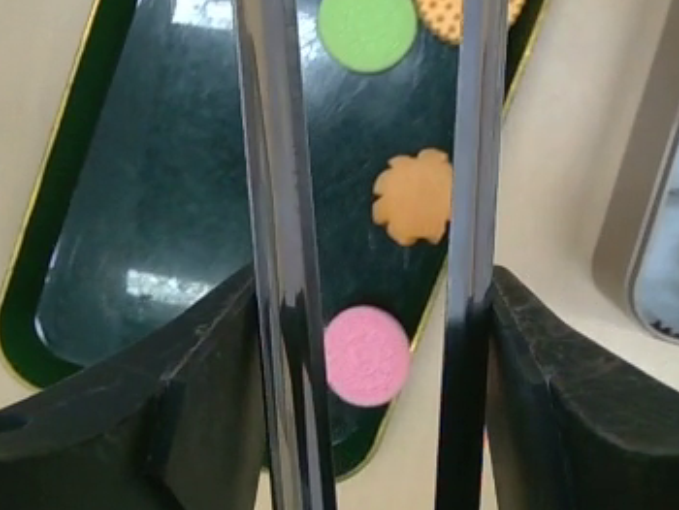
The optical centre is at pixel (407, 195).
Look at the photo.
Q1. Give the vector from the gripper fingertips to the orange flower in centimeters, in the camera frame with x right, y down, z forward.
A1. (0.9, -1.6, 18.2)

